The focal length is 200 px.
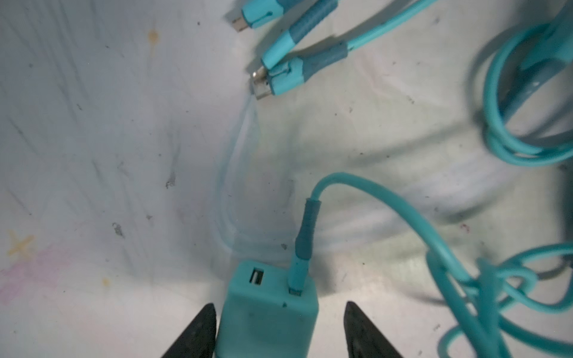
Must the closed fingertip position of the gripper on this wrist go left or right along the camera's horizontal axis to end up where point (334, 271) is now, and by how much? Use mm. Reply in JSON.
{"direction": "right", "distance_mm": 30}

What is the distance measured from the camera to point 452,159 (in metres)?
0.087

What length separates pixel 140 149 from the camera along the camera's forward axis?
0.328 ft

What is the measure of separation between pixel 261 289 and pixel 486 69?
0.401 ft

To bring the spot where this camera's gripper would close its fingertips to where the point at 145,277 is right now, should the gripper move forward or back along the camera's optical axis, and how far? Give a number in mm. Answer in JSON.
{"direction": "forward", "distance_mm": 22}

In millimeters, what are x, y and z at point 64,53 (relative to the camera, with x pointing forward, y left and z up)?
(93, 99, 62)

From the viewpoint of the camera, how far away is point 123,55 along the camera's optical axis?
0.091m

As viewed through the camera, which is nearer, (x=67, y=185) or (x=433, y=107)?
(x=433, y=107)

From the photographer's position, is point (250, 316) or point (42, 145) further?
point (42, 145)

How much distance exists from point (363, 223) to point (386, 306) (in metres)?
0.045

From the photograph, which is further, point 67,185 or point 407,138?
point 67,185

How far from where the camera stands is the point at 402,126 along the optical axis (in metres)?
0.087

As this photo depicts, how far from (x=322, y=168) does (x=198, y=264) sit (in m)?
0.081

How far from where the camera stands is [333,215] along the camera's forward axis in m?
0.098

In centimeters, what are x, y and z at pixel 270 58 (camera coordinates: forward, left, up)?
(7.9, 0.3, 5.1)

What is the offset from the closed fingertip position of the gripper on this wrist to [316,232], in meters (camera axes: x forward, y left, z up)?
(0.006, -0.020, 0.034)

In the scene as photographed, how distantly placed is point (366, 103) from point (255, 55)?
0.051m

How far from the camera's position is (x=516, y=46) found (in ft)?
0.248

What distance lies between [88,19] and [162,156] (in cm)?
6.2

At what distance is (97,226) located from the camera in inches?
4.39

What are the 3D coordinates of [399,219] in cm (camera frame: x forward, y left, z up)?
(9.5, -5.7, -1.1)

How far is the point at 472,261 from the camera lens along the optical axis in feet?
0.315

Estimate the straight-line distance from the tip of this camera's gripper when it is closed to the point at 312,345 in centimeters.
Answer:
4.1

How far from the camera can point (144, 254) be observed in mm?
112

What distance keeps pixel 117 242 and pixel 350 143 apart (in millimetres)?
133
